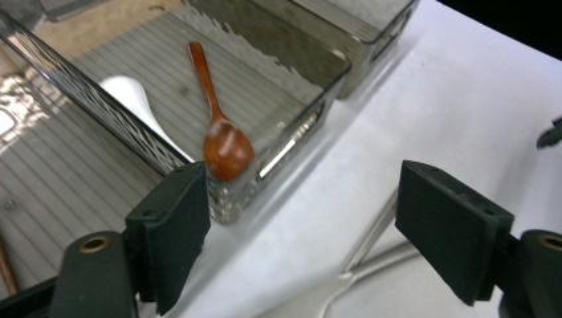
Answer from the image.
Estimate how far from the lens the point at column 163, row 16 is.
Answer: about 341 mm
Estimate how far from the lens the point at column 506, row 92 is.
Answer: about 363 mm
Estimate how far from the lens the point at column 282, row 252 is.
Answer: about 226 mm
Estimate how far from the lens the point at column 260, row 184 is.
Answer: about 230 mm
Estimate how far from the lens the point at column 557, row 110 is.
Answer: about 359 mm
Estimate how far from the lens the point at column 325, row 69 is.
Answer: about 253 mm
